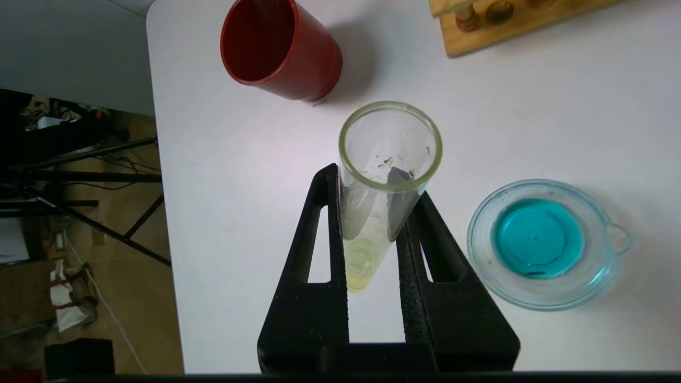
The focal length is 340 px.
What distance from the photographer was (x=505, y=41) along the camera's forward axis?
28.0 cm

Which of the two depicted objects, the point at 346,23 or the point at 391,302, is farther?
the point at 346,23

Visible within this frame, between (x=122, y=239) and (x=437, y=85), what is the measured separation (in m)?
1.46

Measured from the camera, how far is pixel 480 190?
28.6 cm

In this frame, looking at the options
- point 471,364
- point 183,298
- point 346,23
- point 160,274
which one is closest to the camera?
point 471,364

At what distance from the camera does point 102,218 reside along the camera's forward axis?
6.295ft

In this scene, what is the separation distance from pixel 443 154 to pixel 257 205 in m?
0.21

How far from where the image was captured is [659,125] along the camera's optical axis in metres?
0.23

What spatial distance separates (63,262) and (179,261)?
6.687ft

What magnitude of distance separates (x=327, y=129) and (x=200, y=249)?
230 millimetres

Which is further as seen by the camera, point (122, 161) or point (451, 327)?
point (122, 161)

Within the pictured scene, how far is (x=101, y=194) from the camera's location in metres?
1.93

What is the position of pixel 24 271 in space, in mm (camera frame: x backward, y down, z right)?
(-1872, 452, -1724)

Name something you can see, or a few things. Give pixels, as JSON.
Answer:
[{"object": "dark red cup", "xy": [282, 48]}, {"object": "tube", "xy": [366, 223]}, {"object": "beaker", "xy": [481, 256]}]

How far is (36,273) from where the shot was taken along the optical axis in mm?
1917

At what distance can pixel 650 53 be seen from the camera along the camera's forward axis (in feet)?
0.78

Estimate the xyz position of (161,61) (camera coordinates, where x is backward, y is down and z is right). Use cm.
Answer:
(-47.6, -17.7, -24.5)

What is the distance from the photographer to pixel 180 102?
17.97 inches
